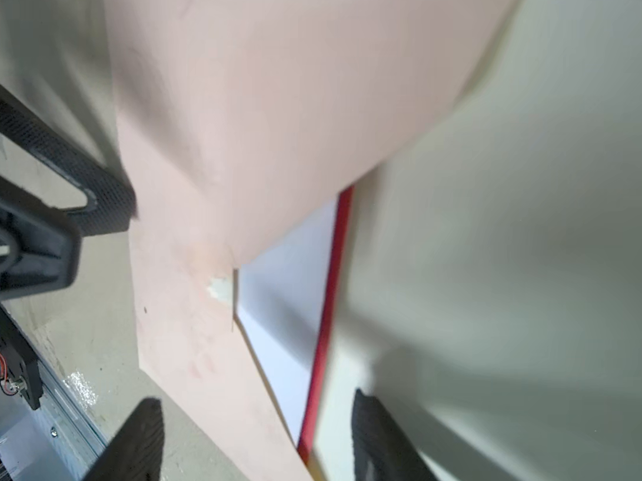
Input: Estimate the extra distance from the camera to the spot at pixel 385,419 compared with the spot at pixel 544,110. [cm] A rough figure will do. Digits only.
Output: 3
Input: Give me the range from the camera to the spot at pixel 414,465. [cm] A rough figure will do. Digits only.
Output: 8
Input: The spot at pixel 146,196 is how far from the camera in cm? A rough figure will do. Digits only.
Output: 13
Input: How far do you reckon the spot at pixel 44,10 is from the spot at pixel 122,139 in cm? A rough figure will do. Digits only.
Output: 5
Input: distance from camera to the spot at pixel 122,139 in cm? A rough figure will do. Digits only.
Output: 12
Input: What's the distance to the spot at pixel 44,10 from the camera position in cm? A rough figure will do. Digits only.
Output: 12
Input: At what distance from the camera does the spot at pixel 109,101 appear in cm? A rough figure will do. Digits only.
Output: 12
